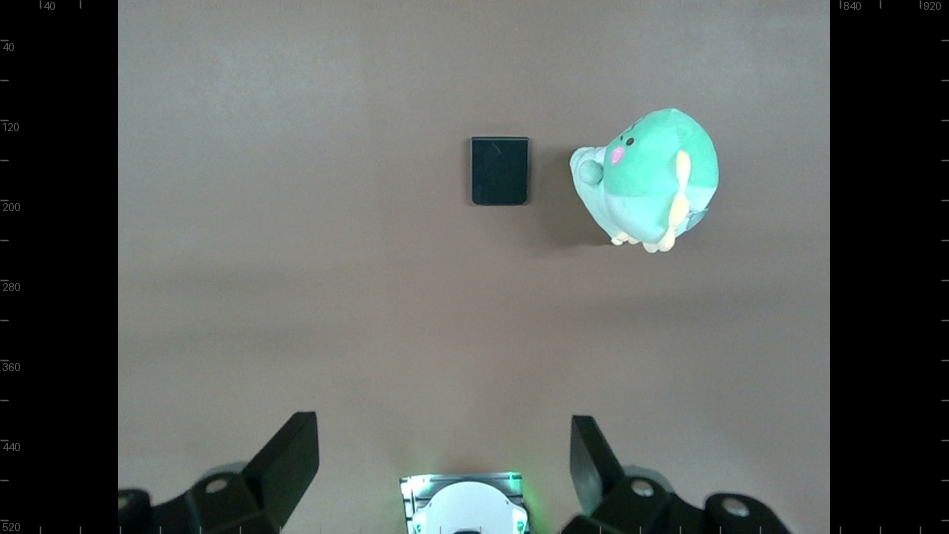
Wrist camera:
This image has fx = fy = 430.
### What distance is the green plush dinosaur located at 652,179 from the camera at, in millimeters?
I'd say 389 millimetres.

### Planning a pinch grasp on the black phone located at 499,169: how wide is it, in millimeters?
74 millimetres

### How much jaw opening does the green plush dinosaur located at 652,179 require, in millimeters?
I'd say 115 millimetres.

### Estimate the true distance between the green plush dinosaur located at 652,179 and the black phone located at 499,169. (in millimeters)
I'd say 214 millimetres.

